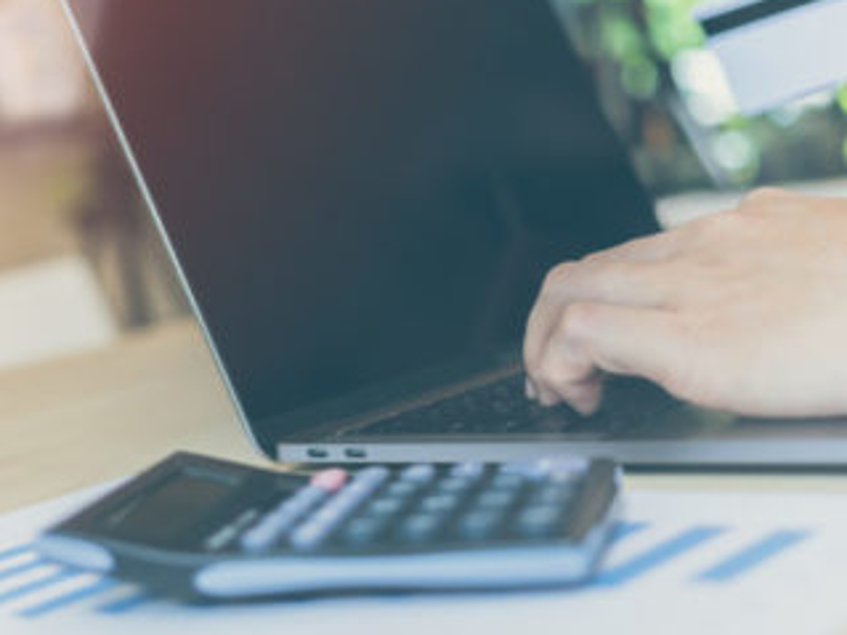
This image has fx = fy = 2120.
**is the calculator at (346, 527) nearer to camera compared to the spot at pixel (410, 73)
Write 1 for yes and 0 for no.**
1

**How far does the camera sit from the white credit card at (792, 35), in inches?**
36.1 in

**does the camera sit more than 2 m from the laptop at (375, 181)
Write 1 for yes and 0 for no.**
0

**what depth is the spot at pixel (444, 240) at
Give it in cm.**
85.7 cm

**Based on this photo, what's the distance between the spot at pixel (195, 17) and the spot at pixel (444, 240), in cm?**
13.9 cm

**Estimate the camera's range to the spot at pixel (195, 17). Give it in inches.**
31.7 in

